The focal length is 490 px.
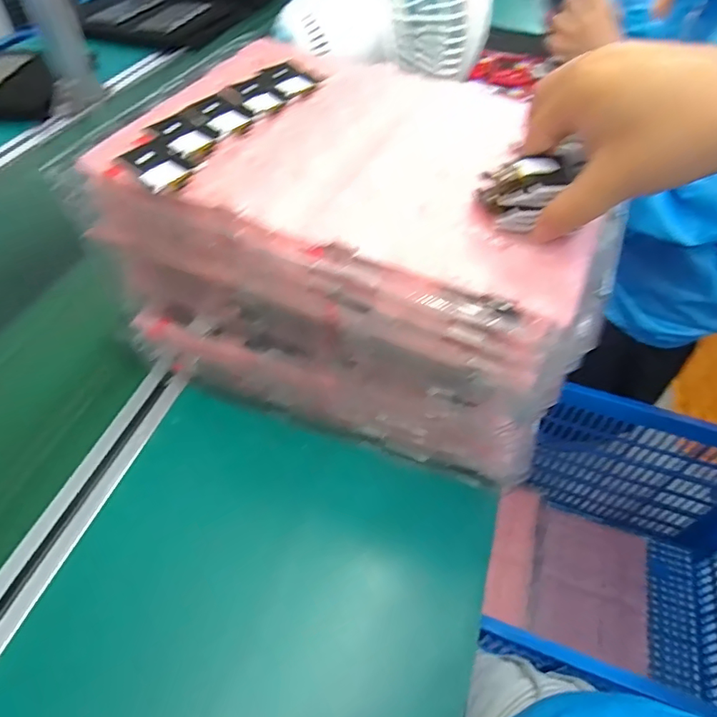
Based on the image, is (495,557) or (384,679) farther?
(495,557)

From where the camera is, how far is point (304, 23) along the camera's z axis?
1.494 feet

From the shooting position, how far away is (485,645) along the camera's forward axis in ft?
1.92

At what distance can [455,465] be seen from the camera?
0.39 meters

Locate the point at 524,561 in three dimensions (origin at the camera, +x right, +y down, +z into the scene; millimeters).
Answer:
(352, 433, 1038)

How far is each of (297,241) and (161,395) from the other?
0.792 ft

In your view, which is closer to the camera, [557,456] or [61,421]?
[61,421]

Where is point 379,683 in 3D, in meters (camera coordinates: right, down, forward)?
(0.014, 0.223, 0.328)

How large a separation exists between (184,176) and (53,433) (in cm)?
28.4

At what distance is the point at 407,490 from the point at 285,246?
0.22 metres

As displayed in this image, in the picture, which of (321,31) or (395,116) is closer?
(395,116)

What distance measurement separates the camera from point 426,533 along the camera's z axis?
38.0 cm

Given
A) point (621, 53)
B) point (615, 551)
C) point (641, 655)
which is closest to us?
point (621, 53)

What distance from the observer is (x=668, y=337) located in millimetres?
873

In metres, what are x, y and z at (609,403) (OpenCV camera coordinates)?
(0.466, 0.085, 0.926)

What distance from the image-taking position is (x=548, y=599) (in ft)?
3.35

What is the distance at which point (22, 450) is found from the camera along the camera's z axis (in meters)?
0.43

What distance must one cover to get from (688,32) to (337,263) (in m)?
0.73

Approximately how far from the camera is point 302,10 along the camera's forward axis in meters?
0.45

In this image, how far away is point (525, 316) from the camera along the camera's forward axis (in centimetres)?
25.7

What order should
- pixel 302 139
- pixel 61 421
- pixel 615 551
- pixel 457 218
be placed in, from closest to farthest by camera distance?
pixel 457 218 < pixel 302 139 < pixel 61 421 < pixel 615 551

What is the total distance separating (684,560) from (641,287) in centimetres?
72.6

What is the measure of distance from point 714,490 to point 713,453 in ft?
0.43
